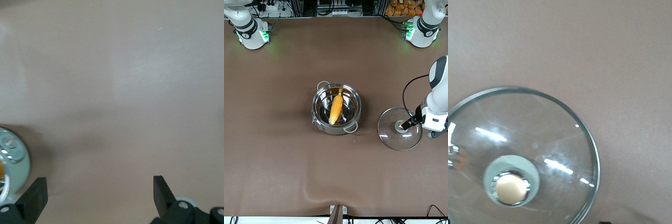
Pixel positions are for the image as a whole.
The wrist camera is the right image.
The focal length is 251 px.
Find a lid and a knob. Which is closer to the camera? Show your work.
Lid: pixel (545, 144), depth ≈ 35.1 cm
Knob: pixel (511, 186), depth ≈ 29.0 cm
Compare the depths: 29.0 < 35.1
Closer to the camera: knob
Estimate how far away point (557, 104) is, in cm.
34.3
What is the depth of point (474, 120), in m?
0.34
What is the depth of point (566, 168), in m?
0.36
